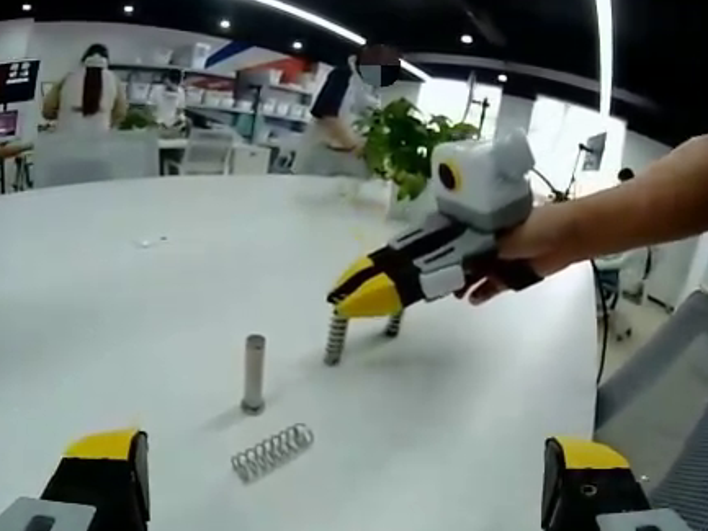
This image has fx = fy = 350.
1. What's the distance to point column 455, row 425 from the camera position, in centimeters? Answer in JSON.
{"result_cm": 22.9}
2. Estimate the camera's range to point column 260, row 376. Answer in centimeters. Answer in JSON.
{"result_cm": 20.3}
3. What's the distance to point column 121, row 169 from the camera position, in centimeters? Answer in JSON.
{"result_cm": 91.5}
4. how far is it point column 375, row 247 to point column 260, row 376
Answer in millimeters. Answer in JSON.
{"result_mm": 438}
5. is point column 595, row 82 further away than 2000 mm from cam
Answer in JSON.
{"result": true}
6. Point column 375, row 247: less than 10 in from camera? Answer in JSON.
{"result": false}
